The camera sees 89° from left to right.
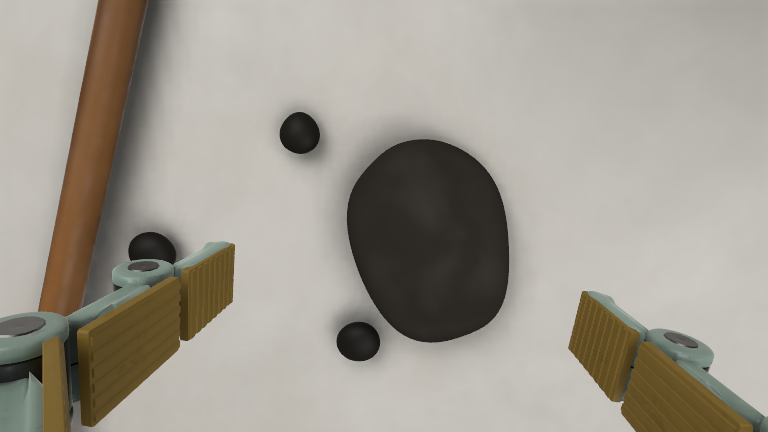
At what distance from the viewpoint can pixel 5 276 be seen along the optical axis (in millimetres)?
393

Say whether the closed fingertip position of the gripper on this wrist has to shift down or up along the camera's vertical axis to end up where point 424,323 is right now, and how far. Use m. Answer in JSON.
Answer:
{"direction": "down", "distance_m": 0.049}

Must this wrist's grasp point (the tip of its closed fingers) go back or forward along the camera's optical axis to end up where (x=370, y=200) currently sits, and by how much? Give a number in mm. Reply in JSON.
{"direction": "forward", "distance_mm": 115}

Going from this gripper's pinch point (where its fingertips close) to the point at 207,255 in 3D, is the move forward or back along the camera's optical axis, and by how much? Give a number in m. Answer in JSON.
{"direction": "back", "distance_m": 0.024}

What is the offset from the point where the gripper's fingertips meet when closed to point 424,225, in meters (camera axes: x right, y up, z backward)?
(0.022, 0.034, -0.105)

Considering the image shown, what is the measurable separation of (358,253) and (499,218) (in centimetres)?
12.3

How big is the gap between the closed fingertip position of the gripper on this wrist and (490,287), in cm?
14.6

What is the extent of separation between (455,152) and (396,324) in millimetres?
154

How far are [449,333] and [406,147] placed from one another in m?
0.162

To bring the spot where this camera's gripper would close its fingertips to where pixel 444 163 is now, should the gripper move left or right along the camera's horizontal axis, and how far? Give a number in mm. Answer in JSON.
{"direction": "right", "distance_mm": 40}

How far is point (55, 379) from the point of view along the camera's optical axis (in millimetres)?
90

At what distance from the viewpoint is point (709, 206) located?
1.120 ft

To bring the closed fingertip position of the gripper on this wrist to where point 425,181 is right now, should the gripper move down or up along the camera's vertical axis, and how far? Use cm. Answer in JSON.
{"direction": "up", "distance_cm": 6.8}

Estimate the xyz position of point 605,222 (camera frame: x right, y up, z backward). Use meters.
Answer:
(0.199, -0.006, -0.349)

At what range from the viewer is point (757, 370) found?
14.59 inches

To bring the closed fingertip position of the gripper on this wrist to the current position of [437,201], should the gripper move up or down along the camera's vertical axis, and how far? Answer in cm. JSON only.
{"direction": "up", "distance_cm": 5.2}

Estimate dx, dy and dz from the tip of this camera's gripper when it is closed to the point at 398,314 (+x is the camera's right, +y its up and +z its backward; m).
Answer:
(0.003, -0.041, -0.124)

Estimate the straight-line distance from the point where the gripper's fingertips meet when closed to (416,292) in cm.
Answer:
11.8

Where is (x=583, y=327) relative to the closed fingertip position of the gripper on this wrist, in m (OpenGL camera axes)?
(0.087, -0.013, 0.013)

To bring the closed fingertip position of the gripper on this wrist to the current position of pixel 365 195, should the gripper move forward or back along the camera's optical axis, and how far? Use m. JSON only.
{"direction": "forward", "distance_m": 0.117}
